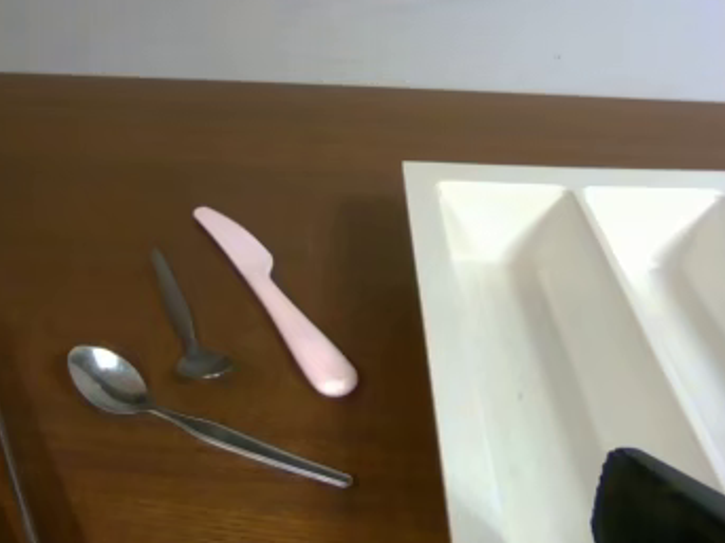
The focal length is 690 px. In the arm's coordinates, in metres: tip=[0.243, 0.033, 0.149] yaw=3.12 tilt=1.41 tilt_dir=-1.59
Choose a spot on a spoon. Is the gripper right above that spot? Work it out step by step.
Spoon: pixel (108, 381)
Spot straight below the gripper: below the image
Gap right in the image ≈ -0.082 m
Gap up in the image ≈ 0.172 m
Image right, in the arm's axes = (cos(yaw), sin(yaw)) = (cos(3.12), sin(3.12)) = (-1.000, 0.022)
Image up, in the arm's axes = (-sin(yaw), cos(yaw)) = (-0.022, -1.000)
Move = gap right · image right + gap up · image up = -0.082 · (-1.000, 0.022) + 0.172 · (-0.022, -1.000) = (0.078, -0.174) m
Goal = tip + move = (0.243, 0.033) + (0.078, -0.174) = (0.321, -0.141) m
Distance to move = √(0.078² + (-0.174)²) = 0.191 m
Lined up (within 0.02 m)? 0.191 ≥ 0.02, so no
